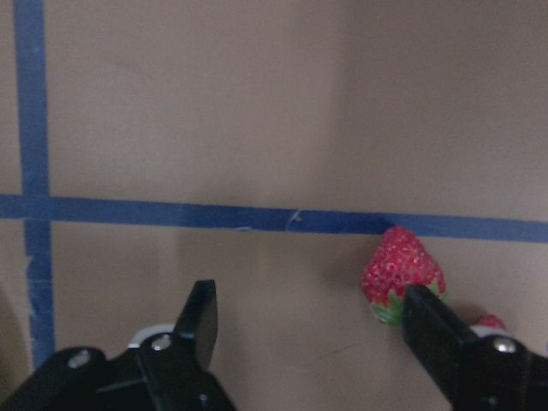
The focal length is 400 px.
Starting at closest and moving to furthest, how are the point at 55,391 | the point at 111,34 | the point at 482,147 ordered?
1. the point at 55,391
2. the point at 111,34
3. the point at 482,147

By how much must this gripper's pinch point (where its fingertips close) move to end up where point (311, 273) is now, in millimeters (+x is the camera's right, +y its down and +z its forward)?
(1, -9, 11)

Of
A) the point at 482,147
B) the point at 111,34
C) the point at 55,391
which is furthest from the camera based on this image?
the point at 482,147

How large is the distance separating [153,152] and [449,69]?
11.6cm

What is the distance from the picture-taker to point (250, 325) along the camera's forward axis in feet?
0.568

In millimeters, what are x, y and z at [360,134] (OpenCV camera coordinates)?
(31, -27, 156)

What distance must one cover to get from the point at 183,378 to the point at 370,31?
0.422ft

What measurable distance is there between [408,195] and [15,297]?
0.163m

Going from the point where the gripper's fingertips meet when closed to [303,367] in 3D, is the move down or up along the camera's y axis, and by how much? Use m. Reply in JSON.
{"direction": "down", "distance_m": 0.036}

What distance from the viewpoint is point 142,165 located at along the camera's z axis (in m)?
0.150

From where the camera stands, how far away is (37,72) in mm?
138

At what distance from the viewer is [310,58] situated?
146 mm

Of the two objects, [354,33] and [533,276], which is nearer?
[354,33]

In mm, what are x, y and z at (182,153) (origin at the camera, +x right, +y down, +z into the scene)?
(-37, -19, 151)

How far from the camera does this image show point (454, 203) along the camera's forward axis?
0.168 metres

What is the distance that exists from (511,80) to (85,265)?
0.183 metres

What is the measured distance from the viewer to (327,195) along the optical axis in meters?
0.161

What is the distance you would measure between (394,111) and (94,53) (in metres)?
0.111

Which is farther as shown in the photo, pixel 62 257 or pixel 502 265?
pixel 502 265

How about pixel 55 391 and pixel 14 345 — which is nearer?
pixel 55 391

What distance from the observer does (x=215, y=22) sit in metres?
0.140

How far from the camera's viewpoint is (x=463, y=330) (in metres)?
0.114

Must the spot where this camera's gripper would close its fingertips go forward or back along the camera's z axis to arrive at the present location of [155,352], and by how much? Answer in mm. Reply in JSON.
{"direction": "back", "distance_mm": 57}

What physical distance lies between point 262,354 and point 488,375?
0.107m

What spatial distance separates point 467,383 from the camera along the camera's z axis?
0.270ft

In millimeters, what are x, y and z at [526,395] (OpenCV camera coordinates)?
(56, 44, 91)

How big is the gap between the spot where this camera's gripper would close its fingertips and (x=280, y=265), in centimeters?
1.9
